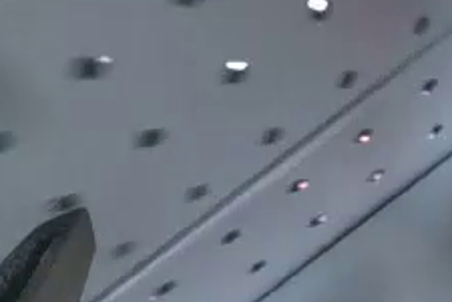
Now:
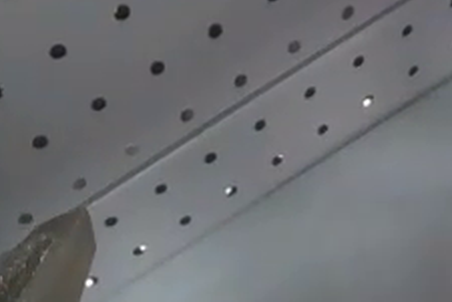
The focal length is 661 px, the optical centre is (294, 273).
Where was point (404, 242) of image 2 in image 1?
out of view
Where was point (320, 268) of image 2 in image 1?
out of view
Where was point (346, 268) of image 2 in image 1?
out of view
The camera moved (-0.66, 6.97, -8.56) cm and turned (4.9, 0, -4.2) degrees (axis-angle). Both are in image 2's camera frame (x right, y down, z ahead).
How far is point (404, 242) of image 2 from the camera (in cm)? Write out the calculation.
In image 1: out of view, so can't triangulate
Estimated depth ≈ 28.0 cm
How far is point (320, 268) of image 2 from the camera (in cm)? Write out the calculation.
In image 1: out of view, so can't triangulate
Estimated depth ≈ 28.4 cm
